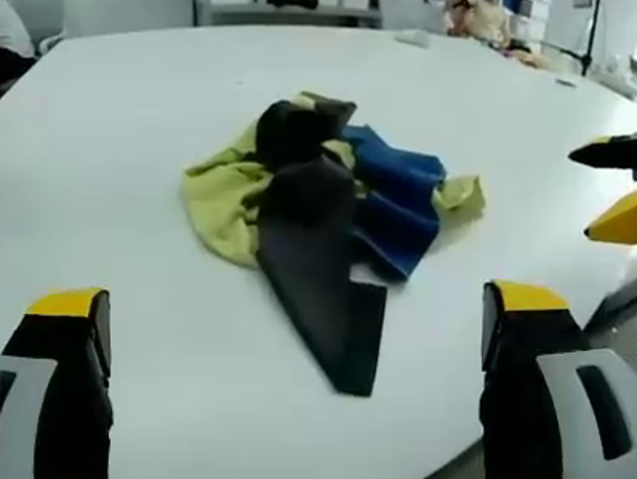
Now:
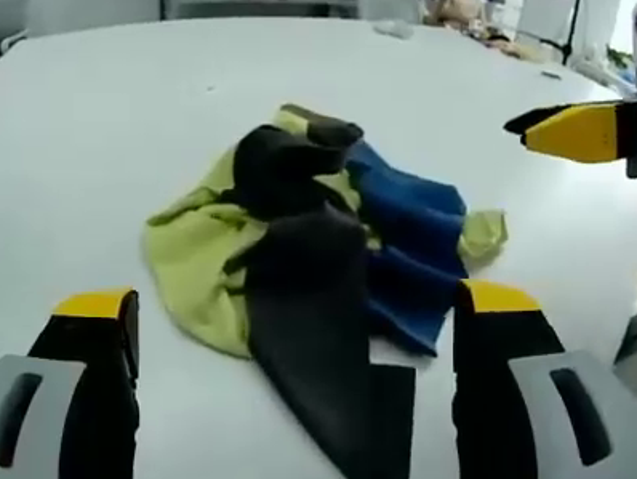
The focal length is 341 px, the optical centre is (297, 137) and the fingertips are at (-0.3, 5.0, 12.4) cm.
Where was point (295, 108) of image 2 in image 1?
[310, 94]
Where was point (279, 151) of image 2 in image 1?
[287, 115]
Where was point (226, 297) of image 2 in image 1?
[242, 223]
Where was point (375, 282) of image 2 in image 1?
[360, 219]
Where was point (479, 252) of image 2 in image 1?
[451, 204]
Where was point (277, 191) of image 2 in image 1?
[287, 150]
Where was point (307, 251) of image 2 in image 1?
[304, 190]
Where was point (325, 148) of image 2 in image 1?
[323, 114]
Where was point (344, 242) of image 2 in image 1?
[336, 186]
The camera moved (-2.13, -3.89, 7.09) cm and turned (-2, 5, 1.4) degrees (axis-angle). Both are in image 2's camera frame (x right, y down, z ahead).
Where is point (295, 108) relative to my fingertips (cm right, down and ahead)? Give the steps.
In image 1: (310, 94)
Lens distortion: small
Corrected for the turn = (310, 94) rotated by (2, -5, -1.4) degrees = (279, 82)
Disparity in y = 82 - 108 = -26 px
Pixels from centre = 82 - 137 = -55 px
Depth = (focal length · move down - pixels from centre · move ahead) / disparity = (341 · (-3.89) - (-55) · 7.09) / (-26) = (-1326.49 - (-389.95)) / (-26) = -936.54 / (-26) = 36.0 cm
Right of the camera = (x - centre x) · depth / focal length = (295 - 297) · 36.0 / 341 = -0.2 cm
Down from the camera = (y - centre y) · depth / focal length = (108 - 137) · 36.0 / 341 = -3.1 cm
From the fingertips = (right, down, depth) - fingertips = (-0.2, -3.1, 36.0) - (-0.3, 5.0, 12.4) = (0.1, -8.1, 23.6) cm
If I closed now, would that point be between the fingertips? no
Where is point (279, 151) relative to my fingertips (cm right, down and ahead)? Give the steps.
In image 1: (287, 115)
Lens distortion: small
Corrected for the turn = (287, 115) rotated by (2, -5, -1.4) degrees = (256, 103)
Disparity in y = 103 - 151 = -48 px
Pixels from centre = 103 - 137 = -34 px
Depth = (focal length · move down - pixels from centre · move ahead) / disparity = (341 · (-3.89) - (-34) · 7.09) / (-48) = (-1326.49 - (-241.06)) / (-48) = -1085.43 / (-48) = 22.6 cm
Right of the camera = (x - centre x) · depth / focal length = (279 - 297) · 22.6 / 341 = -1.2 cm
Down from the camera = (y - centre y) · depth / focal length = (151 - 137) · 22.6 / 341 = 0.9 cm
From the fingertips = (right, down, depth) - fingertips = (-1.2, 0.9, 22.6) - (-0.3, 5.0, 12.4) = (-0.9, -4.1, 10.2) cm
If I closed now, would that point be between the fingertips? no
